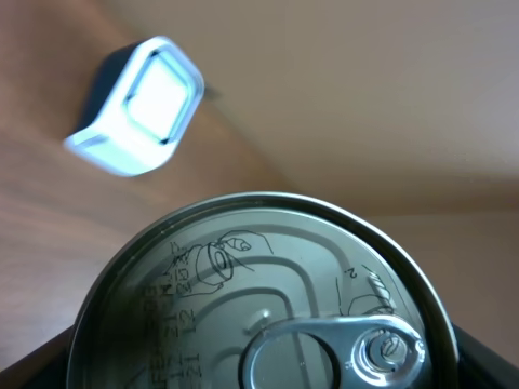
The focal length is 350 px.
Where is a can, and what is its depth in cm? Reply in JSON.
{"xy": [261, 295], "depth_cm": 6.8}
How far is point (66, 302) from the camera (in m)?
0.328
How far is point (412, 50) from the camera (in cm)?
41.7
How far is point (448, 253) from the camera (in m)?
0.907
